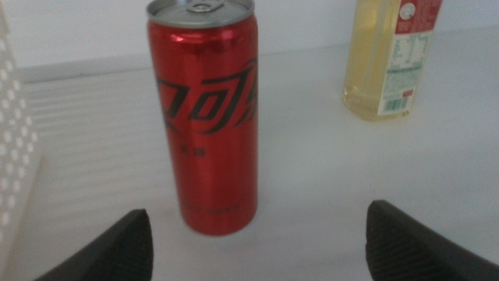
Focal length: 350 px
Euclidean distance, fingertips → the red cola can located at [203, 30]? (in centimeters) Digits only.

8.8

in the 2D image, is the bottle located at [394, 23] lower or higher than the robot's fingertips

higher

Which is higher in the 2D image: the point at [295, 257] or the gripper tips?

the gripper tips

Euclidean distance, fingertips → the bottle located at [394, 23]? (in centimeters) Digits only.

24.7

